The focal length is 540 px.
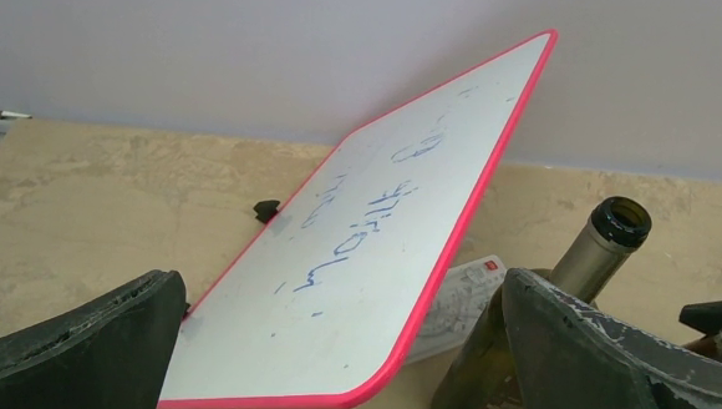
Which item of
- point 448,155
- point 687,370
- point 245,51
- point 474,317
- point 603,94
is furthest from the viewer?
point 603,94

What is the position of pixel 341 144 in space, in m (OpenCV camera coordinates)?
(-0.024, -0.078, 0.687)

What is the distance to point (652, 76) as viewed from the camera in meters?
0.636

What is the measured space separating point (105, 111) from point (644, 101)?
0.676 metres

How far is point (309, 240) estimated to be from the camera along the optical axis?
44.1 centimetres

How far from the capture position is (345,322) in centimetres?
28.5

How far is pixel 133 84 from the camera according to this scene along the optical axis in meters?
0.635

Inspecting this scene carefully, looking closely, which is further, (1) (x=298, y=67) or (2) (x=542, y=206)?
(2) (x=542, y=206)

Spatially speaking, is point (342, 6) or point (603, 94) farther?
point (603, 94)

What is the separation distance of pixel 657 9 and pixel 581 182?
0.242m

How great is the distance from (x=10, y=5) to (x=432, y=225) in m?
0.532

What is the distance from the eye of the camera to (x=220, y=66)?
0.618 m

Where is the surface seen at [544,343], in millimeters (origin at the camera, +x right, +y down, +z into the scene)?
(39, 30, 114)

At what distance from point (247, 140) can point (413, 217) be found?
405mm

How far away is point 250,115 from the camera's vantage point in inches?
26.37

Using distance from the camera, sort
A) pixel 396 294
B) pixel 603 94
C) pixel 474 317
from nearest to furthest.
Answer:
pixel 396 294 → pixel 474 317 → pixel 603 94

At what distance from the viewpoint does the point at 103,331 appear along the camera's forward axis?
0.106 meters

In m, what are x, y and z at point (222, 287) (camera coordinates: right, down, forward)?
(-0.128, 0.076, 0.499)

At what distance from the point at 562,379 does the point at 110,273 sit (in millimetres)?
518

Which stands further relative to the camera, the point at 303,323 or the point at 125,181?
the point at 125,181

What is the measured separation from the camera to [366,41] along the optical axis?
59.5 centimetres

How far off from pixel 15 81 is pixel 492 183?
0.598 m

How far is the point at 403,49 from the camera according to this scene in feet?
1.977
